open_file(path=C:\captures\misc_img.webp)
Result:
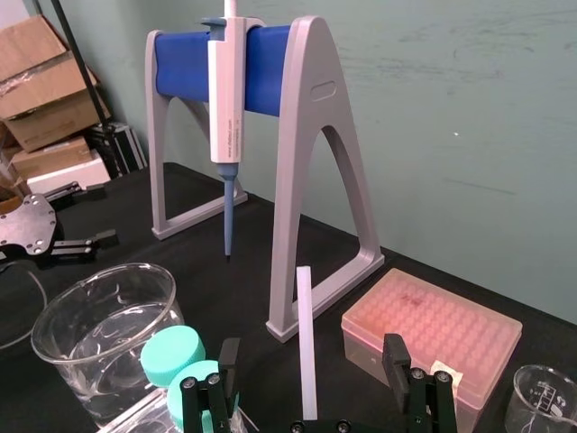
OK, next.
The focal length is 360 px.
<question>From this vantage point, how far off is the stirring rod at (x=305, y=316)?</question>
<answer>171 mm</answer>
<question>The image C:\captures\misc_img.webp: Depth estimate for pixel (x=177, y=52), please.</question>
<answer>401 mm</answer>
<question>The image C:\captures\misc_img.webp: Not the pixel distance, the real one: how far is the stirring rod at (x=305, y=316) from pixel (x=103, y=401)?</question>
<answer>160 mm</answer>
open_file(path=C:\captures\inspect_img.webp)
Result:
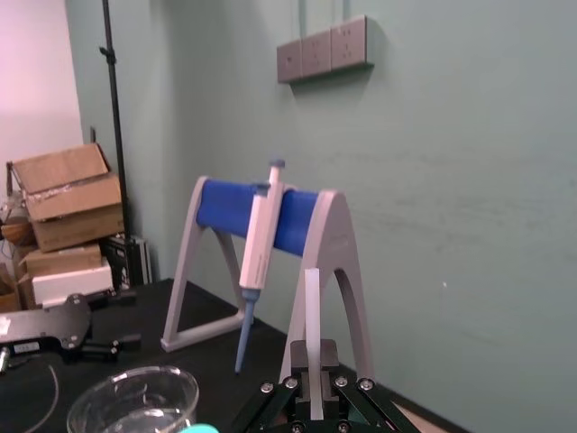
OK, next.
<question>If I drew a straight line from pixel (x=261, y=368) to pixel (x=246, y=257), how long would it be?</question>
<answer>216 mm</answer>
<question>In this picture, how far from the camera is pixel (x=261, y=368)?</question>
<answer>518 mm</answer>
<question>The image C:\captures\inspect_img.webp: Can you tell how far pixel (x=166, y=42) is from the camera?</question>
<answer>1323 mm</answer>
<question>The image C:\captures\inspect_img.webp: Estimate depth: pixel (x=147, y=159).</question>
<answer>1601 mm</answer>
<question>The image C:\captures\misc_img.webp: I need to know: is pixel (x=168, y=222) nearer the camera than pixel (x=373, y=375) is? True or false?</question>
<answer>false</answer>
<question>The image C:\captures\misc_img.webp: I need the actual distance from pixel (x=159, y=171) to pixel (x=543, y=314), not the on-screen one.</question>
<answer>484 mm</answer>
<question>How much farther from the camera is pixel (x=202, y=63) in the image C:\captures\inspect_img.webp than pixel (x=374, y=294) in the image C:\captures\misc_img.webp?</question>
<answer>854 mm</answer>
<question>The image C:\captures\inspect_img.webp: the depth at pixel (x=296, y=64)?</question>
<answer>832 mm</answer>
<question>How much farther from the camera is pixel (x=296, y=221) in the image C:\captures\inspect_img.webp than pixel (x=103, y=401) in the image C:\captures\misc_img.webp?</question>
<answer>157 mm</answer>
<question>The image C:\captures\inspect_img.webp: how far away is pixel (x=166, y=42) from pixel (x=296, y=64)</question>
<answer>753 mm</answer>
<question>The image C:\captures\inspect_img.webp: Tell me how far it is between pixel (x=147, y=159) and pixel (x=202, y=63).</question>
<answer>610 mm</answer>
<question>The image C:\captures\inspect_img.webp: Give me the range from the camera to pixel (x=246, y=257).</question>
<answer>392 mm</answer>
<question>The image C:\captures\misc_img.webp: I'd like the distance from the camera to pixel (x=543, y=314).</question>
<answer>339 mm</answer>
